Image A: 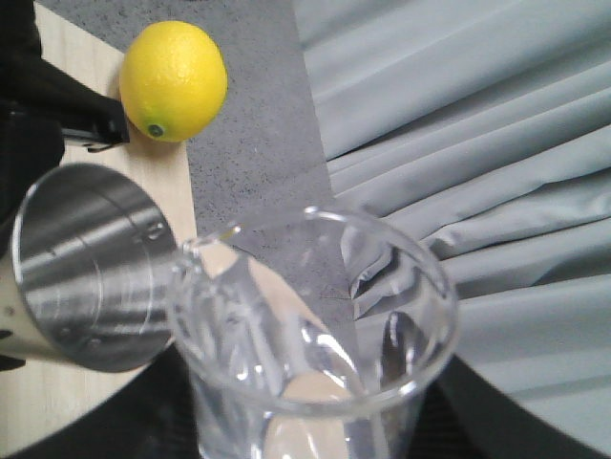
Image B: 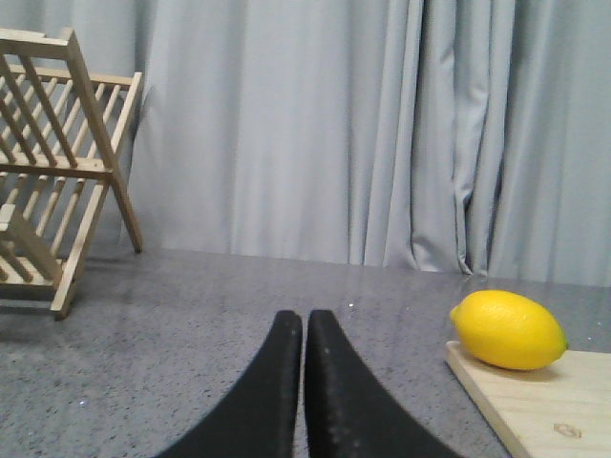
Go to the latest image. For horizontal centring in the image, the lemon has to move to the left.
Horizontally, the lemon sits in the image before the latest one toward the left.
